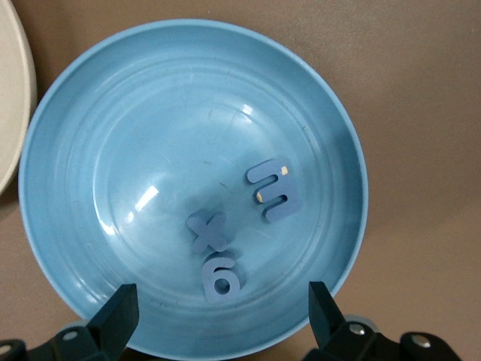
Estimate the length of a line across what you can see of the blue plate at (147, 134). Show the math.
Real span: about 19.5 cm
Edge pixels: (43, 97), (343, 280)
Span in the image = sqrt((343 - 43)^2 + (280 - 97)^2) = 351 px
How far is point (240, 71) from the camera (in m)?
0.169
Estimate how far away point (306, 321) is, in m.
0.173
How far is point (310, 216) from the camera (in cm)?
18.6
